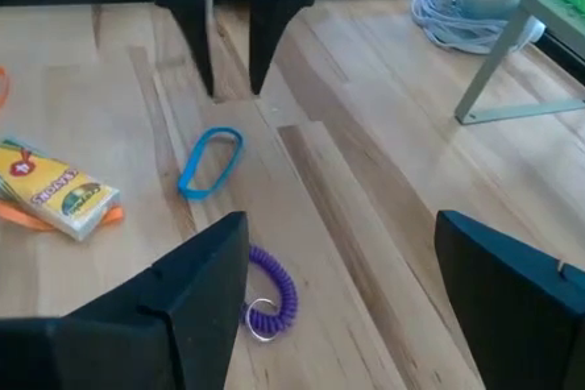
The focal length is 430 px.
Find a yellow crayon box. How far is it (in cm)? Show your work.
Location: (25, 177)
Edge pixels: (27, 209), (54, 160)
Size in pixels = √((54 − 27)² + (209 − 160)²) = 56 px
Physical size ≈ 3.8 cm
Distance from the camera = focal length × physical size ÷ size in pixels = 430 × 3.8 ÷ 56 = 29.2 cm
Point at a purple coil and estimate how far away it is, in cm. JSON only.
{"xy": [270, 324], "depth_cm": 25.0}
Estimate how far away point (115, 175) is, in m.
0.306
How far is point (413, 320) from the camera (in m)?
0.273
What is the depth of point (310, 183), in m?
0.336
